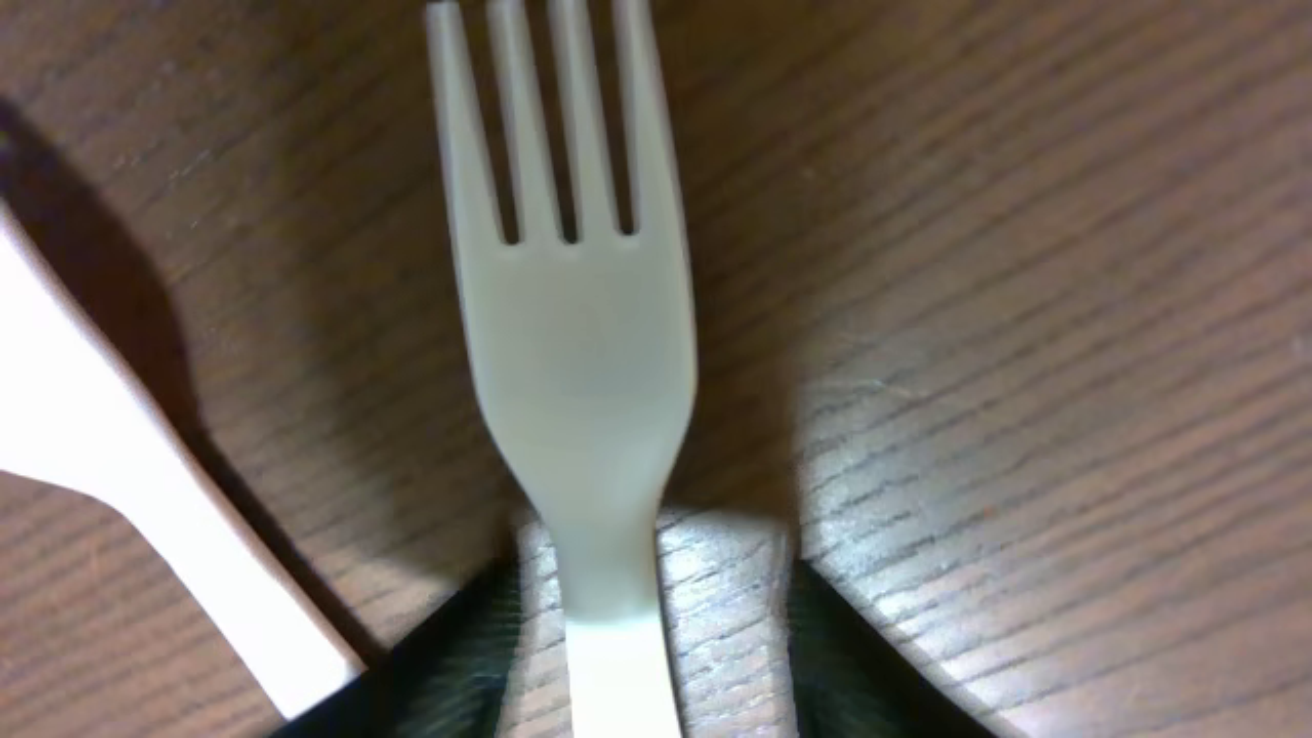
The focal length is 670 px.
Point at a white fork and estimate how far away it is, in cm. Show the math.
Pixel: (577, 308)
Opposite edges: (474, 378), (694, 354)
Apparent size = sqrt((694 - 474)^2 + (378 - 354)^2) = 221 px
Physical size ≈ 2.6 cm
Depth = focal length * physical size / apparent size = 670 * 2.6 / 221 = 7.9 cm
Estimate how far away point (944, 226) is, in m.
0.076
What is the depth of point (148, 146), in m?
0.073
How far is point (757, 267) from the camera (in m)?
0.078
